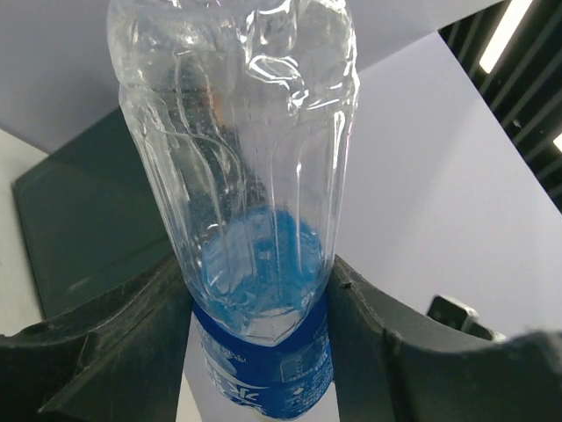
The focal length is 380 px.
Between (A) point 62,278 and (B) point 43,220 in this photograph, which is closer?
(A) point 62,278

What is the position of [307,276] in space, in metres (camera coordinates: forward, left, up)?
(0.107, -0.007, -0.018)

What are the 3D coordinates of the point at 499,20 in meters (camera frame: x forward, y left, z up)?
(2.336, -1.324, 1.153)

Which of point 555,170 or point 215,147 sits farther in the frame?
point 555,170

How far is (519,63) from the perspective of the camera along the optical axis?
231.3 centimetres

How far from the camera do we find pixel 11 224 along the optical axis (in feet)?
1.818

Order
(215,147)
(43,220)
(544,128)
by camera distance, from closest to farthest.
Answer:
(215,147) → (43,220) → (544,128)

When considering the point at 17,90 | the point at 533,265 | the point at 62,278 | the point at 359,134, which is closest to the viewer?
the point at 62,278

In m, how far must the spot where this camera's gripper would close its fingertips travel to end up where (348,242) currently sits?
0.769

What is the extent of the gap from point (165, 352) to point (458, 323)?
35.5cm

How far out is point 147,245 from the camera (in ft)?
1.622

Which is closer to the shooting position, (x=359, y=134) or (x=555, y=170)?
(x=359, y=134)

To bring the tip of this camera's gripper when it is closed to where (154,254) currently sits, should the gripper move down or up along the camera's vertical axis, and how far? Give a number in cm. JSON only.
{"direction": "down", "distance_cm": 3.8}

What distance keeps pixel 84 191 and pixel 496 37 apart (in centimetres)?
267.7

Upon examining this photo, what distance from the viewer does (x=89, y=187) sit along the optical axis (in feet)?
1.783

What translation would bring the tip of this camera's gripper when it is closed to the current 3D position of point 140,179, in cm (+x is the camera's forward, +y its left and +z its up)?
(37.5, 18.7, 6.2)

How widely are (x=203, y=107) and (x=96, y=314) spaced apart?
0.052m

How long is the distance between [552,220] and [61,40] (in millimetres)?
1028

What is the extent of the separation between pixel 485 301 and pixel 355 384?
868mm

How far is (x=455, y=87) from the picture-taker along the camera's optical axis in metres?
0.978

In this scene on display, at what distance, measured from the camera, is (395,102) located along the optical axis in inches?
38.73

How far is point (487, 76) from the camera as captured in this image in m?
2.579

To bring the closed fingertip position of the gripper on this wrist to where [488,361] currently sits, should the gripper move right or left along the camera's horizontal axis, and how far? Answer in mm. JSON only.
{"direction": "right", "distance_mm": 31}

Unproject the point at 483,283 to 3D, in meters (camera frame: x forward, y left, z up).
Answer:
(0.836, -0.442, -0.159)

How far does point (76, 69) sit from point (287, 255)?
671 mm

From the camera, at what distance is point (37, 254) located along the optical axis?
53.6 centimetres

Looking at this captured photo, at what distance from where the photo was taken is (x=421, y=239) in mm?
879
